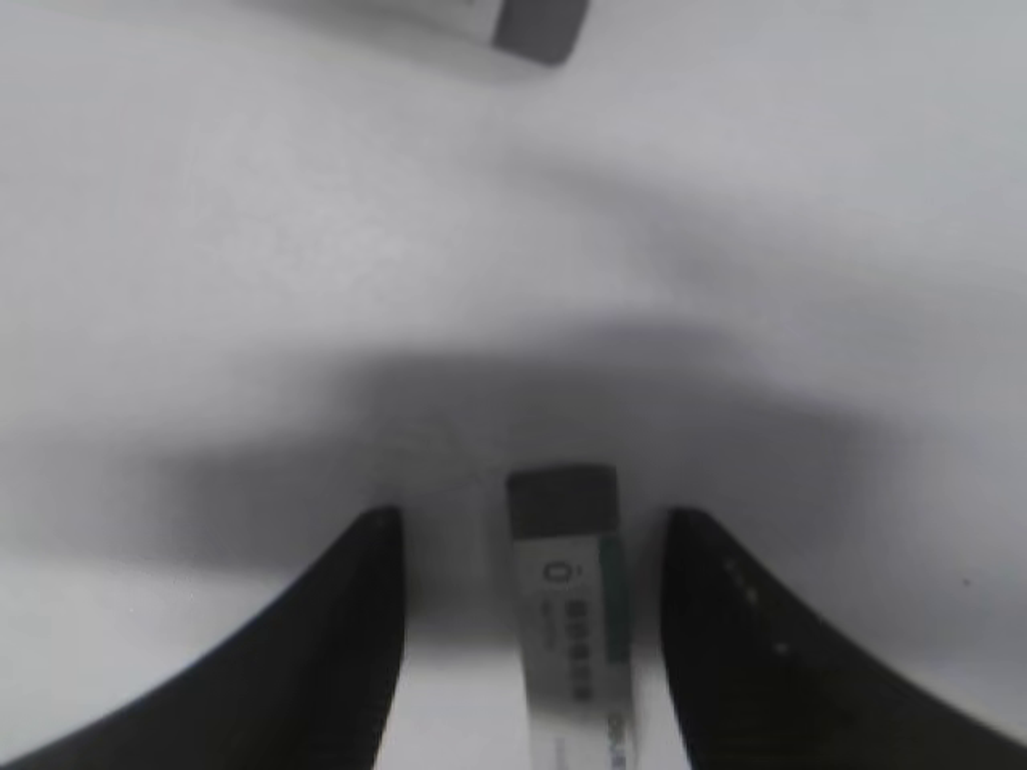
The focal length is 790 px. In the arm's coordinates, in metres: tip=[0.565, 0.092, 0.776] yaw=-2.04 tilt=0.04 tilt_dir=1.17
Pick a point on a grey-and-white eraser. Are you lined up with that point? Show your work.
Grey-and-white eraser: at (570, 634)
Spot straight below the gripper: (529, 565)
Offset right in the image ~ 0.006 m
Offset up in the image ~ -0.005 m
Image right, in the arm's axes = (cos(yaw), sin(yaw)) = (cos(-2.04), sin(-2.04)) = (-0.452, -0.892)
Image up, in the arm's axes = (-sin(yaw), cos(yaw)) = (0.892, -0.452)
Move = offset right * image right + offset up * image up = 0.006 * (-0.452, -0.892) + (-0.005) * (0.892, -0.452) = (-0.007, -0.003) m
Goal = tip + move = (0.565, 0.092) + (-0.007, -0.003) = (0.558, 0.089) m
Distance to move = sqrt((-0.007)**2 + (-0.003)**2) = 0.008 m
Lined up (within 0.02 m)? 0.008 < 0.02, so yes
